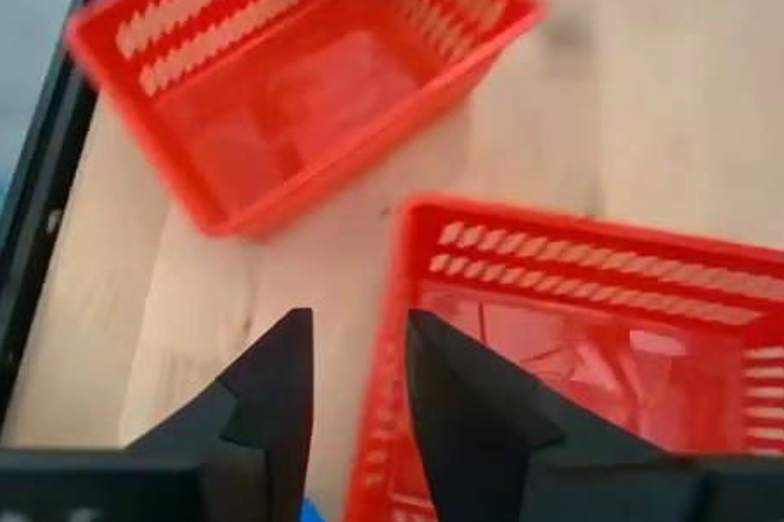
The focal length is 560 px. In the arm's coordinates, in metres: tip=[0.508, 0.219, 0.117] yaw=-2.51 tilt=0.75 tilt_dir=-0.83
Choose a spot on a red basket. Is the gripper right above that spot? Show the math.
Red basket: pixel (282, 50)
Where the gripper would land: (369, 410)
Error right in the picture ≈ -0.036 m
Error up in the picture ≈ 0.171 m
Picture right, in the arm's axes = (cos(yaw), sin(yaw)) = (cos(-2.51), sin(-2.51)) = (-0.807, -0.590)
Picture up, in the arm's axes = (-sin(yaw), cos(yaw)) = (0.590, -0.807)
Move = error right * picture right + error up * picture up = -0.036 * (-0.807, -0.590) + 0.171 * (0.590, -0.807) = (0.130, -0.117) m
New position = tip + move = (0.508, 0.219) + (0.130, -0.117) = (0.638, 0.102) m
Length of the move = sqrt(0.130^2 + (-0.117)^2) = 0.175 m
Lined up (within 0.02 m)? 0.175 >= 0.02, so no
